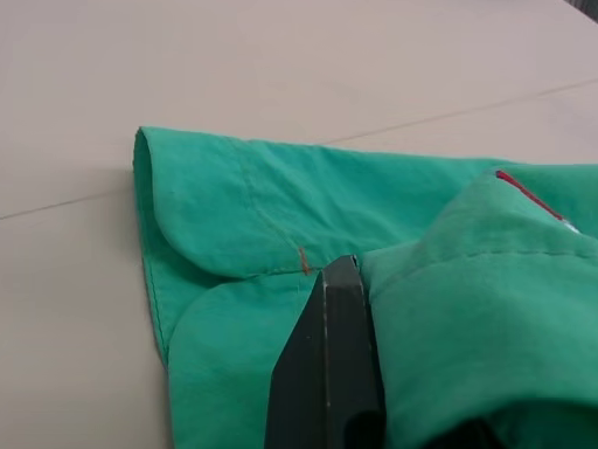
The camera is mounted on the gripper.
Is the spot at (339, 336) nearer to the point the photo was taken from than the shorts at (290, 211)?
Yep.
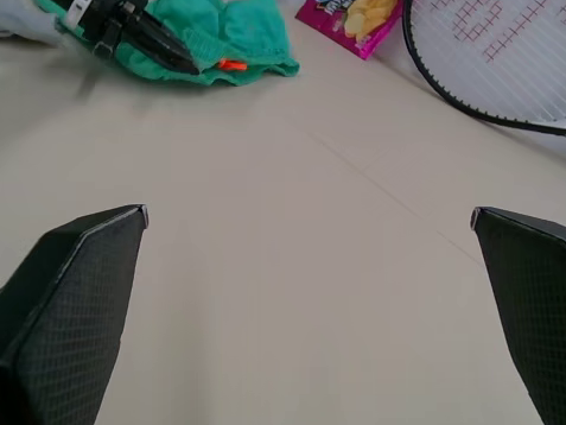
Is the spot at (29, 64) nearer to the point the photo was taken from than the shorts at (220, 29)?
Yep.
